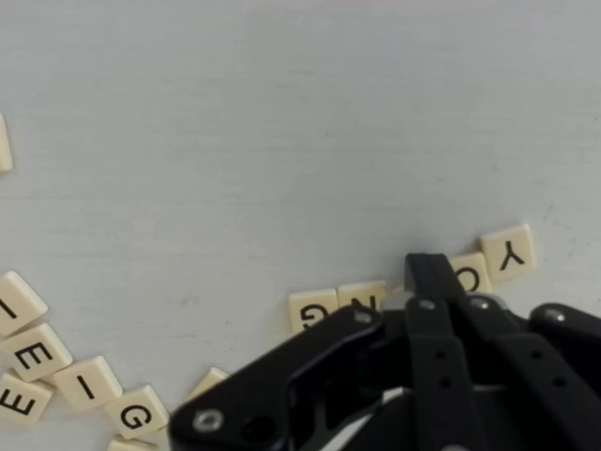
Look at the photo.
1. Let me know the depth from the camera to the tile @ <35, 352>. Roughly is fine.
170 mm
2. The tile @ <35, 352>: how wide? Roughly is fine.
21 mm
